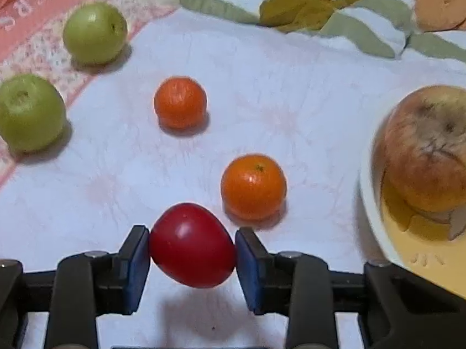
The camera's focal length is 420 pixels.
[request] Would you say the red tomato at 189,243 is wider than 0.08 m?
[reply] no
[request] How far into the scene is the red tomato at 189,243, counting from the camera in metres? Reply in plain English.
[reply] It's roughly 0.134 m from the lens.
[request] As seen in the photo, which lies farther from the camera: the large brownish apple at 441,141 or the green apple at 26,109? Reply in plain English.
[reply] The green apple, it's more distant.
